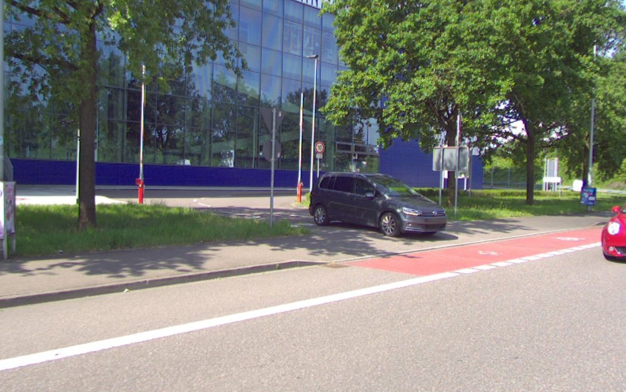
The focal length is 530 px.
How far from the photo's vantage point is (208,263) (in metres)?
8.97

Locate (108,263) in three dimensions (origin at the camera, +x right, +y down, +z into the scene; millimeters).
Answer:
(-3331, 1070, 8297)

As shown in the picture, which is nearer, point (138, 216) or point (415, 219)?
point (415, 219)

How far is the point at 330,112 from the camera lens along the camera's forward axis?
31089 mm

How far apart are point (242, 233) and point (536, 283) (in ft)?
20.1

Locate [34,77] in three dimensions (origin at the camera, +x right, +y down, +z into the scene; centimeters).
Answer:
(-781, -322, 1391)

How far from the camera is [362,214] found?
1583 centimetres

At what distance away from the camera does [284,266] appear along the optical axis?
31.6 feet

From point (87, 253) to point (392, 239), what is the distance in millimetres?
7886

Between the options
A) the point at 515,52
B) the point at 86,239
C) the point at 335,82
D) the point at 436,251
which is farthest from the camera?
the point at 335,82

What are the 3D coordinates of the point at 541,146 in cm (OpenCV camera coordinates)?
(1590, -341, 4091)

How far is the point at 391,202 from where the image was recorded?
15077 millimetres

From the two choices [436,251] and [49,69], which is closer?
[436,251]

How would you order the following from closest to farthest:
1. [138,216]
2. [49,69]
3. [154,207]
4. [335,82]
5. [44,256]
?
[44,256]
[49,69]
[138,216]
[154,207]
[335,82]

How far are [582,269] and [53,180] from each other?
30.9 m

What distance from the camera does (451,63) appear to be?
2369 cm

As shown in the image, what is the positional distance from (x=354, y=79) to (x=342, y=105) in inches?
97.2

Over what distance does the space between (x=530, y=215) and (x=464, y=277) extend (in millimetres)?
16390

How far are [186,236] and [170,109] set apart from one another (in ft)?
177

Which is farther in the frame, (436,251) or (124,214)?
(124,214)

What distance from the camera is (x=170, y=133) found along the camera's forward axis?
186ft

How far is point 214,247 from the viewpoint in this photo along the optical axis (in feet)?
34.9

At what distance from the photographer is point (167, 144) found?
192 feet
